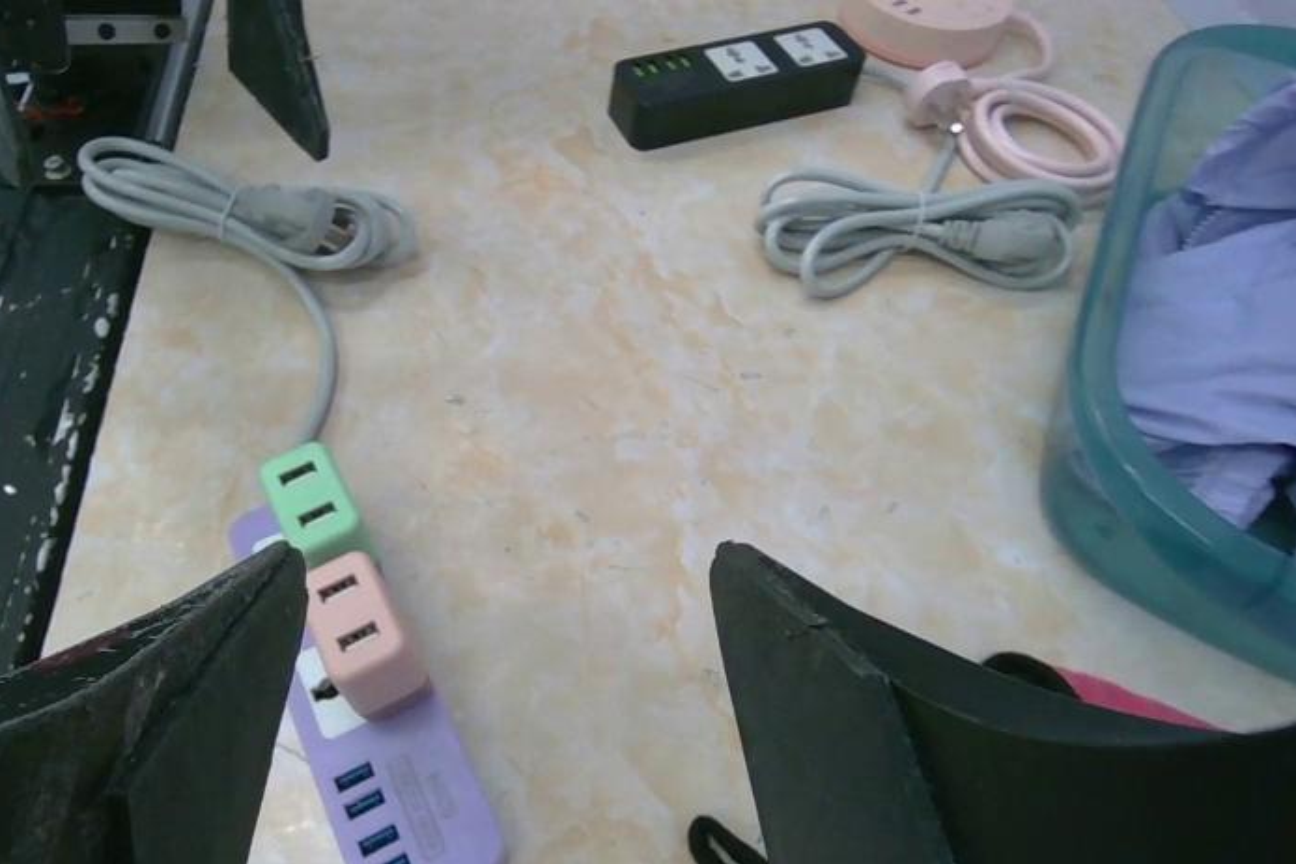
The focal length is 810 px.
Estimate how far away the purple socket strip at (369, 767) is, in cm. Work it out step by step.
True span ~ 4.8 cm
Edges: (318, 787), (456, 736)
Span in the image = sqrt((456 - 318)**2 + (787 - 736)**2) = 147 px
Depth = focal length * true span / span in the image = 810 * 4.8 / 147 = 26.4 cm
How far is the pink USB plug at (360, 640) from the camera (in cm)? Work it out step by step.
True span ~ 5.2 cm
Edges: (324, 565), (394, 710)
Span in the image = sqrt((394 - 324)**2 + (710 - 565)**2) = 161 px
Depth = focal length * true span / span in the image = 810 * 5.2 / 161 = 26.2 cm
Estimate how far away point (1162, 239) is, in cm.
39.7
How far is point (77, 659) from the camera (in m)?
0.092
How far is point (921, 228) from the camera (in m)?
0.427
